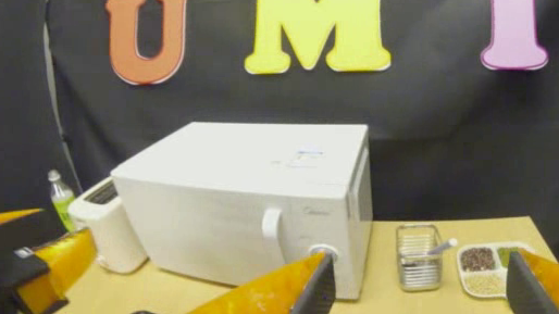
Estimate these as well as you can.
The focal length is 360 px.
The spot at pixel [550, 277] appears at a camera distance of 9 cm.
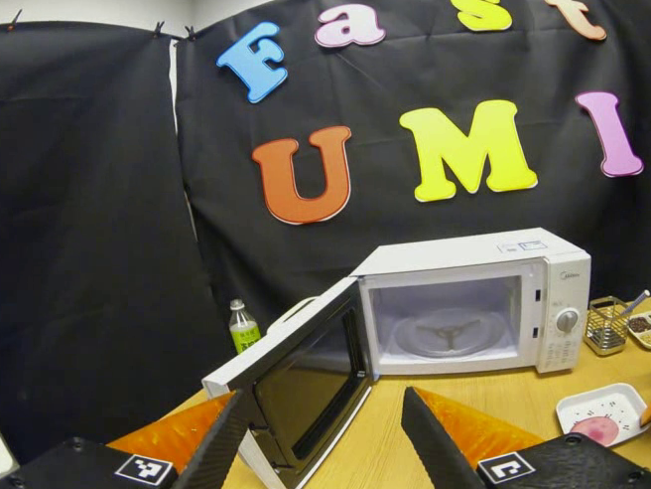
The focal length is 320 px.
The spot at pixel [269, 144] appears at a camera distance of 89 cm.
